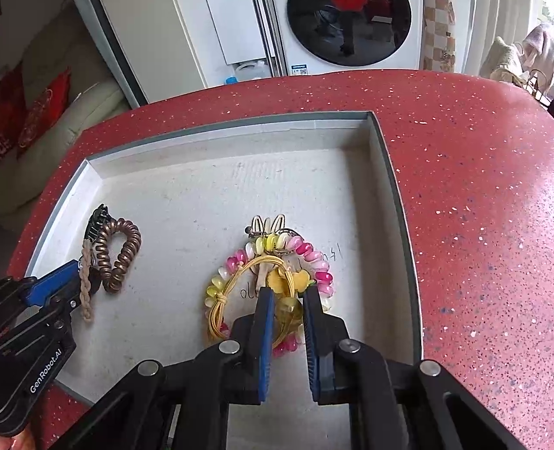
depth of the spot at pixel (283, 322) - 11.8 centimetres.
depth of the spot at pixel (251, 249) - 14.6 centimetres.
depth of the spot at pixel (244, 11) - 82.2 centimetres.
depth of the spot at pixel (491, 346) - 10.2 centimetres.
depth of the spot at pixel (340, 441) - 9.5 centimetres.
